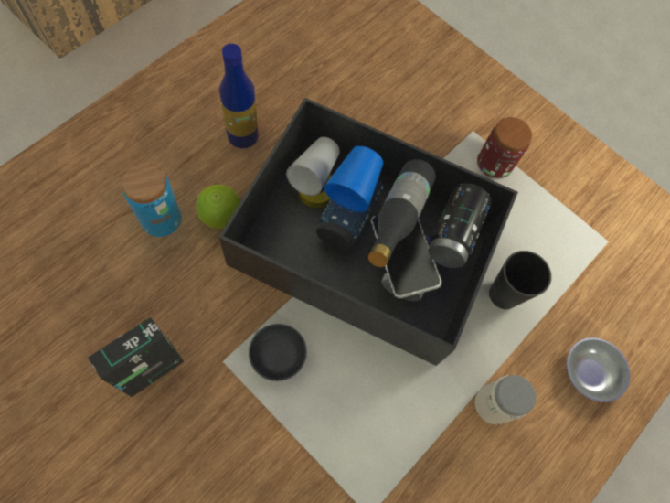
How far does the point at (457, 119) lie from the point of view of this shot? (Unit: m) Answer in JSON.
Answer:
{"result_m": 1.172}
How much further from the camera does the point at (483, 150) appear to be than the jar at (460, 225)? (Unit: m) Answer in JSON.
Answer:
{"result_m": 0.186}
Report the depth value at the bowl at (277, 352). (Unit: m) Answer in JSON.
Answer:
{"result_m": 0.959}
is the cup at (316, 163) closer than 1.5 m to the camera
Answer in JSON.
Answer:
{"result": true}
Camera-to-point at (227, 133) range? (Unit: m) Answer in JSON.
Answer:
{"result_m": 1.093}
